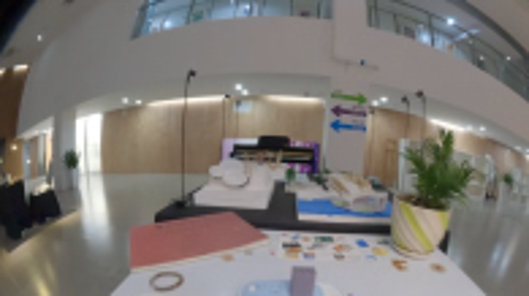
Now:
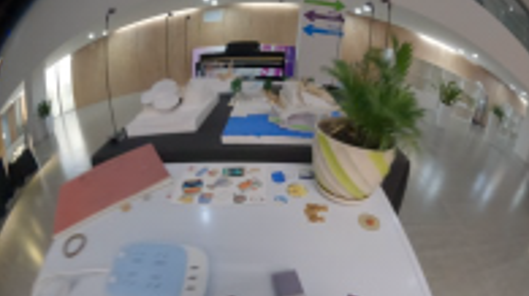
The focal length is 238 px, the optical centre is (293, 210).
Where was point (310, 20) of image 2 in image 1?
[337, 115]
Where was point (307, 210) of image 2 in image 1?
[394, 263]
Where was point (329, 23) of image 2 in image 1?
[354, 118]
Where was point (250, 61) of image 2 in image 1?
[282, 156]
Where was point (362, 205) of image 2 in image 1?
[429, 258]
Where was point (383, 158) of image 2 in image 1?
[446, 217]
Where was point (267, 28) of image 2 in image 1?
[292, 124]
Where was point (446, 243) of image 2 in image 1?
out of view
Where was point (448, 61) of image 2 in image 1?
[458, 140]
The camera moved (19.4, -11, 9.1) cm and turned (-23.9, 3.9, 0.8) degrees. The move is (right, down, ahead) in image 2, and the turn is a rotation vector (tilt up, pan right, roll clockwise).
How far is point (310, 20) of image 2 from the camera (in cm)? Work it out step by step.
Same point in image 1: (337, 115)
Lens distortion: too large to triangulate
Depth ≈ 249.2 cm
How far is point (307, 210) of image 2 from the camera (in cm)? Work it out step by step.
Same point in image 1: (394, 263)
Lens distortion: too large to triangulate
Depth ≈ 50.4 cm
